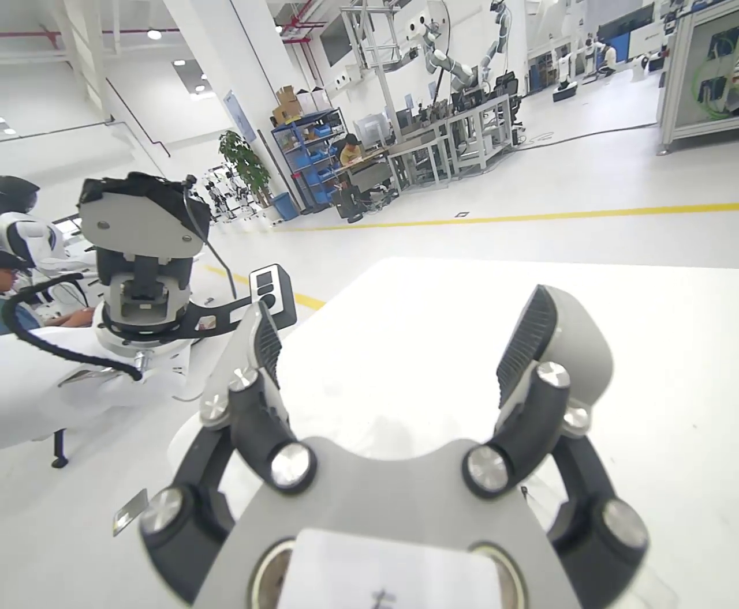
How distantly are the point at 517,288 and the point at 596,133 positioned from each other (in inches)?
168.04

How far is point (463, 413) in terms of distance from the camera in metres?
0.30

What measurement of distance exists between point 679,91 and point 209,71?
19.852 ft

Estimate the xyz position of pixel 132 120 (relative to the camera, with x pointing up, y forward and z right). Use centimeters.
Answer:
(325.3, 508.3, -512.8)

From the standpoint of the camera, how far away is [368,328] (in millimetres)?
495

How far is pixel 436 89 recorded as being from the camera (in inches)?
146.36

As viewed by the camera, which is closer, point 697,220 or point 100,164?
point 697,220

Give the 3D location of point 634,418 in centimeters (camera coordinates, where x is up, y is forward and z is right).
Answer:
(-12.5, 24.1, 22.7)

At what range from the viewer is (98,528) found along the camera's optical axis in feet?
3.57

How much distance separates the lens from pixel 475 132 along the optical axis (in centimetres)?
348.8

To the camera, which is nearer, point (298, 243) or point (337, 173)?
point (298, 243)

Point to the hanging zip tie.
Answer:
(211, 247)

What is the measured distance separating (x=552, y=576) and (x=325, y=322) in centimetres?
55.2

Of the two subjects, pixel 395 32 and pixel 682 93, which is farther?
pixel 395 32

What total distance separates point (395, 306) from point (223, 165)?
7.12m

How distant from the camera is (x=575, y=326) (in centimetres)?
7.8

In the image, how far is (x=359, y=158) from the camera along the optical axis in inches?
162.57

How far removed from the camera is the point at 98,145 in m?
4.85
